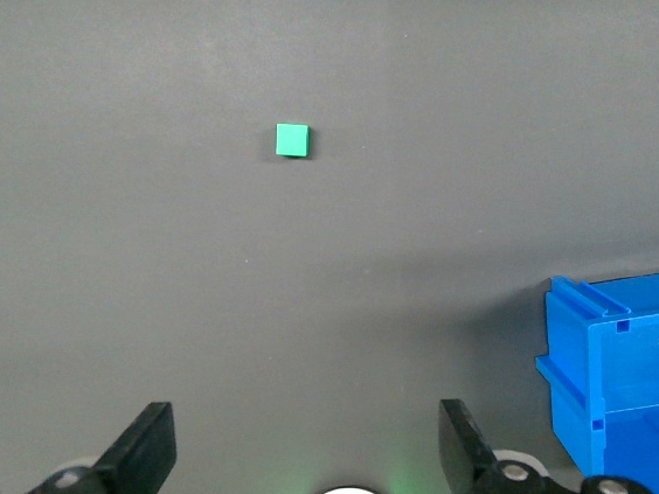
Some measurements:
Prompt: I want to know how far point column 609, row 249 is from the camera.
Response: I'd estimate 0.585 m.

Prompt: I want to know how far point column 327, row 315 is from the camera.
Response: I'd estimate 0.616 m.

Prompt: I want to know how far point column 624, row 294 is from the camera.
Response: I'd estimate 0.537 m.

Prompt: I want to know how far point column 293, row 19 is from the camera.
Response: I'd estimate 0.535 m.

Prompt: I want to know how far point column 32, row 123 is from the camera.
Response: I'd estimate 0.568 m.

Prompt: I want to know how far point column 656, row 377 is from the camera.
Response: I'd estimate 0.626 m.

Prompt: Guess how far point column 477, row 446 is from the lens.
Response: Close to 0.115 m.

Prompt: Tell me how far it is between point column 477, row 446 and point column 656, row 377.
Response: Close to 0.679 m.

